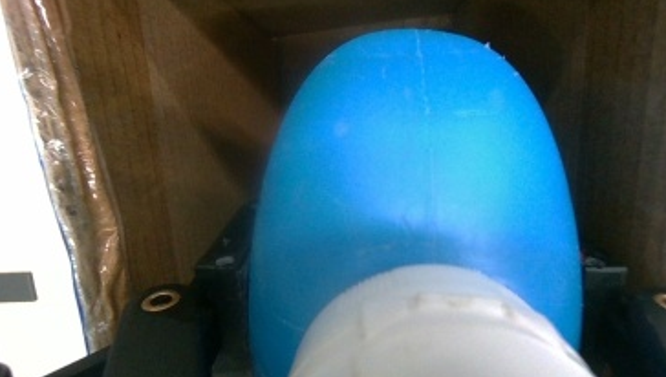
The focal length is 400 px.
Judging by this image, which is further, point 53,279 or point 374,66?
point 53,279

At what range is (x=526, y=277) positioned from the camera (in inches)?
2.62

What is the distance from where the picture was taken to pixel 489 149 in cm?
6.8

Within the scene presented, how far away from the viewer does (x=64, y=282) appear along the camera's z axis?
28.0cm

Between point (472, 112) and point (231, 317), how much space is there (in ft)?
0.19

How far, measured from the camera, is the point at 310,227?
0.227 ft

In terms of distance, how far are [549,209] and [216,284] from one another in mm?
63

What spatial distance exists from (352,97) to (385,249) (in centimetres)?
2.8

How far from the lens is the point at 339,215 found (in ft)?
0.22

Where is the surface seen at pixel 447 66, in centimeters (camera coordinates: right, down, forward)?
(2.1, -2.3, 7.3)

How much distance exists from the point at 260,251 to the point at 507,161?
4.7 cm

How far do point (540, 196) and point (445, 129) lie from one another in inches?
0.83

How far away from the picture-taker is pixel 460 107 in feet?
0.23

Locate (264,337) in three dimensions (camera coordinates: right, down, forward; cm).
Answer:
(-1.2, 2.7, 7.2)

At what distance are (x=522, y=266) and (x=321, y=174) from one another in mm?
38

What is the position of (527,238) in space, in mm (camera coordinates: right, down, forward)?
(34, 9, 67)

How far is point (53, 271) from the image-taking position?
10.98 inches

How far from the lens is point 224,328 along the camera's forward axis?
7.7 centimetres

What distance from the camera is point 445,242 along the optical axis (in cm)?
6.5

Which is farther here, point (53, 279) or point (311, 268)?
point (53, 279)

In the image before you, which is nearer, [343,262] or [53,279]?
[343,262]
